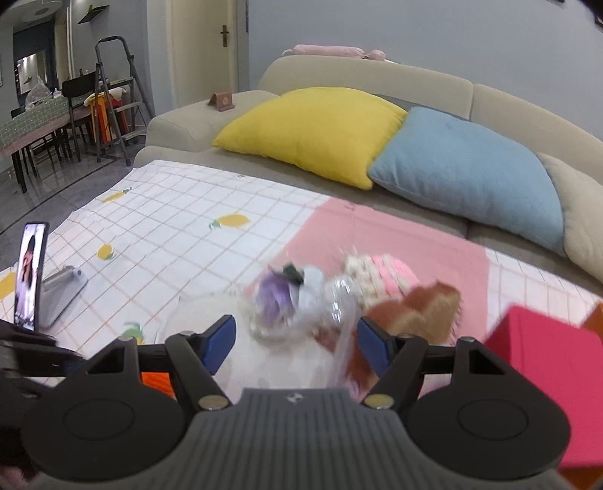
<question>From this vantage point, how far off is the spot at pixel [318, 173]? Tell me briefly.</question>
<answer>I'd estimate 56.9 cm.</answer>
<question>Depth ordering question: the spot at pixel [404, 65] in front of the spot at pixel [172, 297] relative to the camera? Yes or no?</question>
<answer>No.</answer>
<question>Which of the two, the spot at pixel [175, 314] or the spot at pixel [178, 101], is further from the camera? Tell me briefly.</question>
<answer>The farther one is the spot at pixel [178, 101].</answer>
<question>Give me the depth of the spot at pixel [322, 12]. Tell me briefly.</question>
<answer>Close to 105.2 cm.</answer>
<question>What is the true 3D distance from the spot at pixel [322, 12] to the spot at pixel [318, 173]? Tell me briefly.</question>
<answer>Approximately 118.3 cm.</answer>
